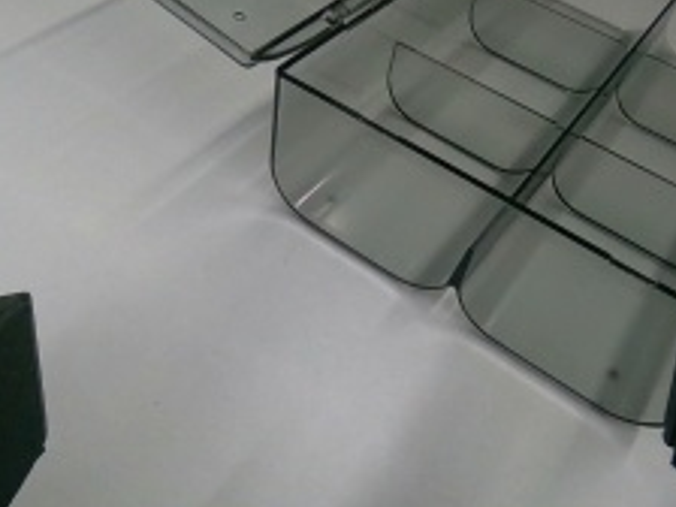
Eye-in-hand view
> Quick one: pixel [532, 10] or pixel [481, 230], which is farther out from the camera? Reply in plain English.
Out of pixel [481, 230] and pixel [532, 10], the one further from the camera is pixel [532, 10].
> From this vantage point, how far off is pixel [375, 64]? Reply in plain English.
The range from the camera to pixel [375, 64] is 20.5 cm.
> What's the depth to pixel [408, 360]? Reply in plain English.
The range from the camera to pixel [408, 360] is 16.9 cm.
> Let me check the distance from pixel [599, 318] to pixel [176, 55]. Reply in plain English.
Straight-line distance, pixel [599, 318] to pixel [176, 55]: 16.7 cm.
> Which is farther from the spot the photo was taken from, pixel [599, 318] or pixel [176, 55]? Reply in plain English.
Measured from the camera, the farther of pixel [599, 318] and pixel [176, 55] is pixel [176, 55].
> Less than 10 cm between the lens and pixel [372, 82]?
nope
